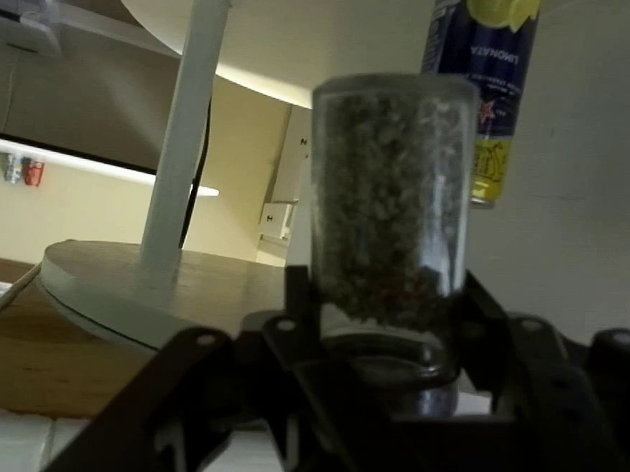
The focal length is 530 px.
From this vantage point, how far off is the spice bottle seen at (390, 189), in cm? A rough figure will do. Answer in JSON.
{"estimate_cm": 13}

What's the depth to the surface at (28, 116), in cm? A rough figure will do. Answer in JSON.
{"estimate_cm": 228}

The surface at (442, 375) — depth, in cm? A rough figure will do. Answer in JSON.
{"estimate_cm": 14}

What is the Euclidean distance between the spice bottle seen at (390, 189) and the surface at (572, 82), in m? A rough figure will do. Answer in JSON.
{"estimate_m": 0.25}

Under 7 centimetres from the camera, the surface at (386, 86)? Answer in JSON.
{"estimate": false}

